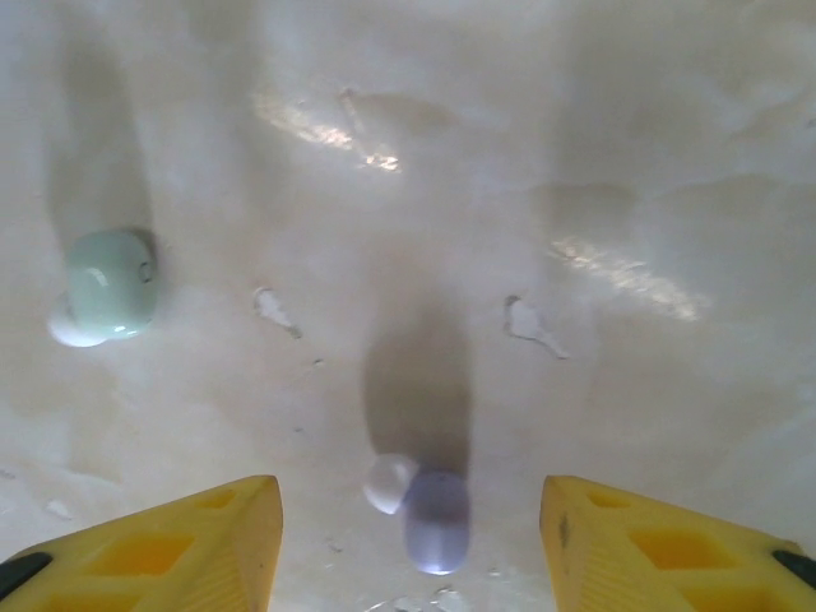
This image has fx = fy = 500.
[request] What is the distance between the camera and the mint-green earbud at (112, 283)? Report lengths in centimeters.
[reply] 9.3 centimeters
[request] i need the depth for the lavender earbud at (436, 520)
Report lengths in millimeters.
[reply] 103 millimeters
